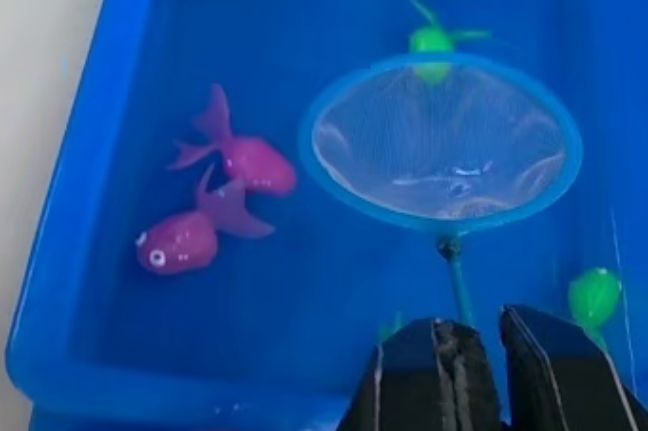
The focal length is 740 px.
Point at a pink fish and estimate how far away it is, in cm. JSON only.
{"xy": [179, 243], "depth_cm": 20.5}
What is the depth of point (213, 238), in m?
0.213
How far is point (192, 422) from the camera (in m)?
0.156
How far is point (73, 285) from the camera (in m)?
0.156
